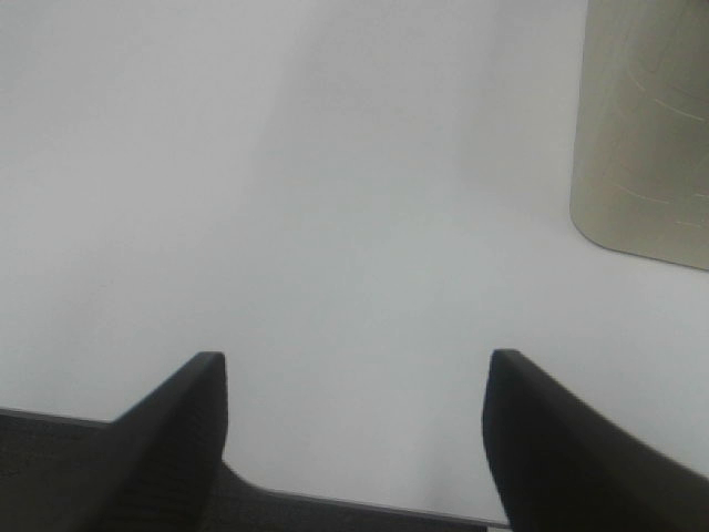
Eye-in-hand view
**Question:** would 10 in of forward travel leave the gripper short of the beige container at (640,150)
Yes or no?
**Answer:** no

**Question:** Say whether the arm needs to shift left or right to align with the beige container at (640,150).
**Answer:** right

